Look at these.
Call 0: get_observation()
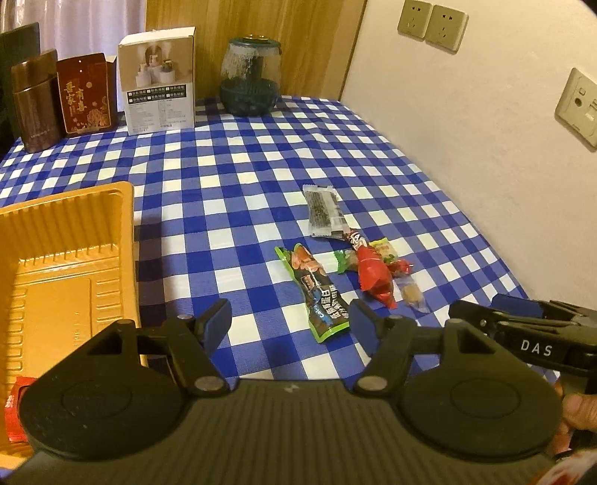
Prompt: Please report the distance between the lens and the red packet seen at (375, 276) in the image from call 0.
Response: 25.3 cm

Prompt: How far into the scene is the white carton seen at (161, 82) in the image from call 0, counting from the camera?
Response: 38.9 cm

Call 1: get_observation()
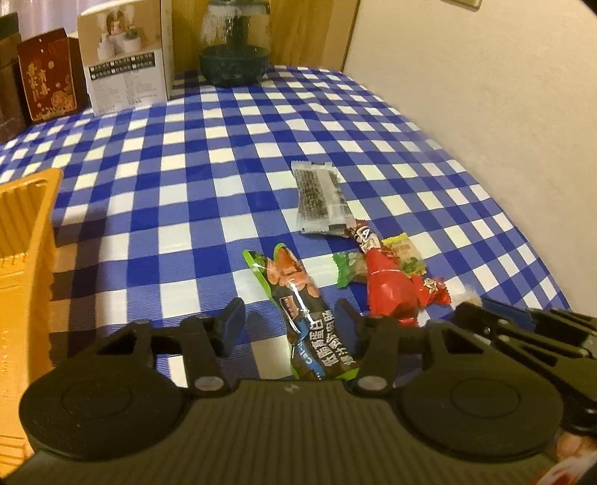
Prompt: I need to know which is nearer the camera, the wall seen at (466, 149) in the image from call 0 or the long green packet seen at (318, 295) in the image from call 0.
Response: The long green packet

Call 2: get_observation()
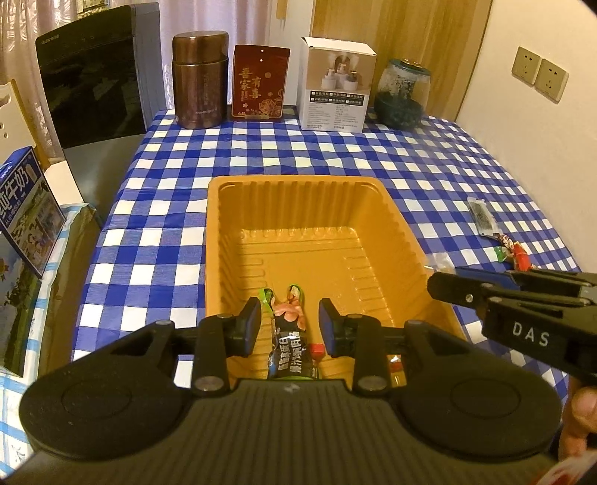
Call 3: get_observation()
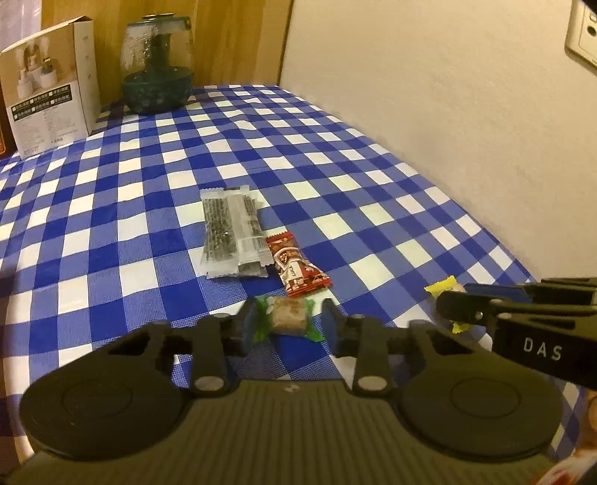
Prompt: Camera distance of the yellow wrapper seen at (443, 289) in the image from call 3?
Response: 17.5 cm

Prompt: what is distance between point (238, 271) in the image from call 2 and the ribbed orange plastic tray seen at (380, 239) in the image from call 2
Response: 16.9 cm

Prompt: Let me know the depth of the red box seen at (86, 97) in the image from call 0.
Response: 36.8 cm

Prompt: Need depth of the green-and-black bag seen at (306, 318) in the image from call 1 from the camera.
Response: 16.3 cm

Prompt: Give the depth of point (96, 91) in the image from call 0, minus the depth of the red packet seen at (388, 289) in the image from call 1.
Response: 20.9 cm

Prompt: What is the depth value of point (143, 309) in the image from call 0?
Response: 23.3 cm

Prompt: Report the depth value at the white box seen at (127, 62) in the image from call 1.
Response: 29.9 cm

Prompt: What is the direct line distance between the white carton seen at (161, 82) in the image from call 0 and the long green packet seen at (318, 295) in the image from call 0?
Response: 42.7 cm

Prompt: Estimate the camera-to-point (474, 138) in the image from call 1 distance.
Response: 33.6 cm

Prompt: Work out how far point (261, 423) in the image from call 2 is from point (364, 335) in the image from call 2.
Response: 5.0 cm

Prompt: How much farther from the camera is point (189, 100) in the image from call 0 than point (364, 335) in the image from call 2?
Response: 34.9 cm

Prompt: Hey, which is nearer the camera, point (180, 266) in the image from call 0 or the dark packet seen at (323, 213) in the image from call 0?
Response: Point (180, 266) in the image from call 0

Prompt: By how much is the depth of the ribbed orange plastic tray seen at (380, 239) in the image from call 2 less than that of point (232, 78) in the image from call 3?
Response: 19.8 cm

